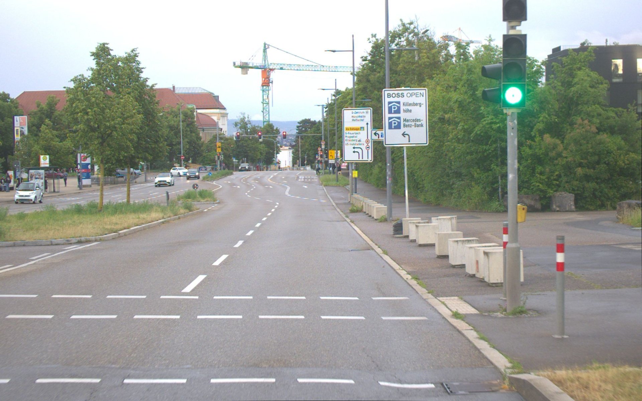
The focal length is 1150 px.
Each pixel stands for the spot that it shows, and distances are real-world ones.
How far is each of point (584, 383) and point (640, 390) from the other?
1.35 feet

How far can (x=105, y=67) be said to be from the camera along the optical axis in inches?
1765

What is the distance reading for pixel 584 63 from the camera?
48641mm

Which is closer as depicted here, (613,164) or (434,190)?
(613,164)

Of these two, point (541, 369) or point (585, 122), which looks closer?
point (541, 369)

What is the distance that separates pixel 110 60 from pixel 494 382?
3761 centimetres

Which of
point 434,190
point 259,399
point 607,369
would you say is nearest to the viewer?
point 259,399

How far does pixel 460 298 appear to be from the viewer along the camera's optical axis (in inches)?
601

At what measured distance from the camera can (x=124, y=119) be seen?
43779 mm

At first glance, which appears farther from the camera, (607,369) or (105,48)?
(105,48)

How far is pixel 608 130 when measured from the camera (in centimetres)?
4755

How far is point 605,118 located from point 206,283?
31.6 meters

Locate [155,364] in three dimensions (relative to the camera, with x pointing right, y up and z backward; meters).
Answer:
(-1.37, -1.41, -9.64)

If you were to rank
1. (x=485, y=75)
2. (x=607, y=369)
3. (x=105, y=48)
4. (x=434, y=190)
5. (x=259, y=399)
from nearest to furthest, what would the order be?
(x=259, y=399), (x=607, y=369), (x=105, y=48), (x=485, y=75), (x=434, y=190)

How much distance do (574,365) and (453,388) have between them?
126cm

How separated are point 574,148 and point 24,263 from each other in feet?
95.6

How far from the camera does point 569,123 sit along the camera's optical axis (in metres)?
47.2

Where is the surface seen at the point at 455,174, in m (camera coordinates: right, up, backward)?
(6.39, 1.00, -53.65)

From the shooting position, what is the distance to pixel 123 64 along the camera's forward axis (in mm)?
44640

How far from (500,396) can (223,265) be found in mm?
12820

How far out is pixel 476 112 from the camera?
4803 cm

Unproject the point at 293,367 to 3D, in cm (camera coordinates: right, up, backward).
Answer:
(-21, -141, -951)

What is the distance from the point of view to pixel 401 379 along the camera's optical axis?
9.23m
